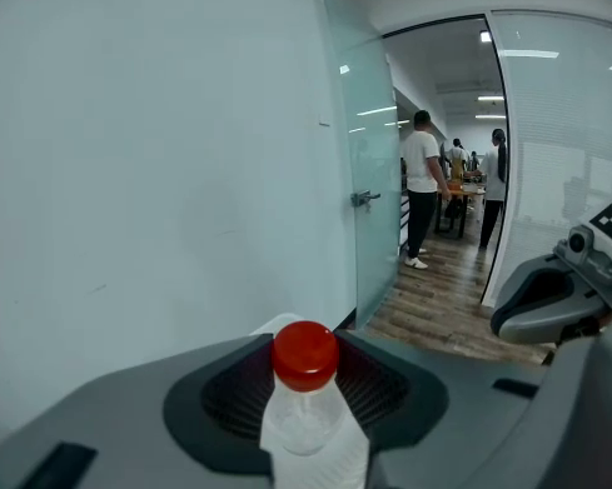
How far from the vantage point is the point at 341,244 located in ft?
3.860

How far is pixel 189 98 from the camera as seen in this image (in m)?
0.438

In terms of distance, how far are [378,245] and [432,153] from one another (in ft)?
3.816

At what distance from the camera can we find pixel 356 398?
72mm

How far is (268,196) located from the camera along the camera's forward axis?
2.404ft

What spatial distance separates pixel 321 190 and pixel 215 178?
541 mm

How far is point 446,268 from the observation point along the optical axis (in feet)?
6.706

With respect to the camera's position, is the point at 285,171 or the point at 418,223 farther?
the point at 418,223

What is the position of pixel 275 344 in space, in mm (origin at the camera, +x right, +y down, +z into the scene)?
(-15, 51, 89)

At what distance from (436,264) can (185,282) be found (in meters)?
2.610

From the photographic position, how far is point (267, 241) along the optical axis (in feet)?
2.521

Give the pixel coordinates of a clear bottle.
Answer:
(304,412)

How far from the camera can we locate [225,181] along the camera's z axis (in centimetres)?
59.5

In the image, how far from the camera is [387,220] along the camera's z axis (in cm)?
141.1

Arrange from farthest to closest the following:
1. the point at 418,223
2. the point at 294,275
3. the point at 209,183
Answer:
the point at 418,223, the point at 294,275, the point at 209,183

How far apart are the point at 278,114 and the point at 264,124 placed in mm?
89

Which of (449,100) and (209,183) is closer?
(209,183)

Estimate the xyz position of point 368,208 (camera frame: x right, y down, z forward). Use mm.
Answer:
(392, -227, 1138)
